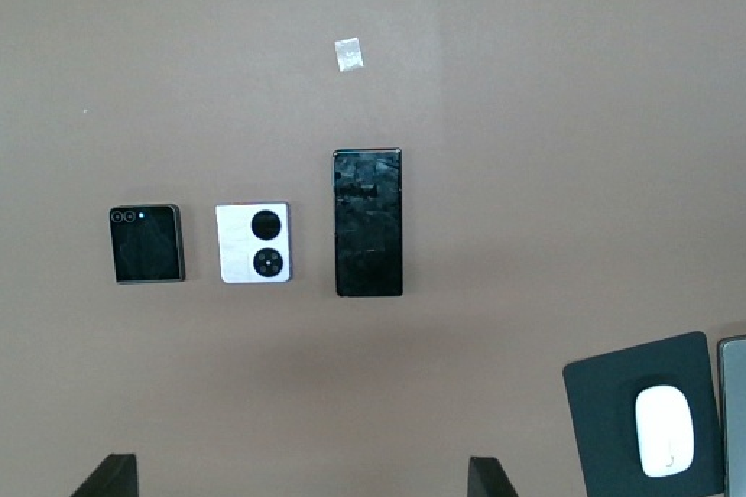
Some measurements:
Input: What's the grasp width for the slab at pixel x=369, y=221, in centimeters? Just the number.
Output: 7.0
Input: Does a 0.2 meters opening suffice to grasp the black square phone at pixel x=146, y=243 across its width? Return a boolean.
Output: True
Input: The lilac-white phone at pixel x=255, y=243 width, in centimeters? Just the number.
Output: 7.6
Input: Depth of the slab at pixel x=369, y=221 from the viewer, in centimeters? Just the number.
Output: 58.8
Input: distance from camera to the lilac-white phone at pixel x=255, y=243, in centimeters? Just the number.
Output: 59.4
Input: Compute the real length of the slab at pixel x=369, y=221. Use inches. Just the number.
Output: 6.1
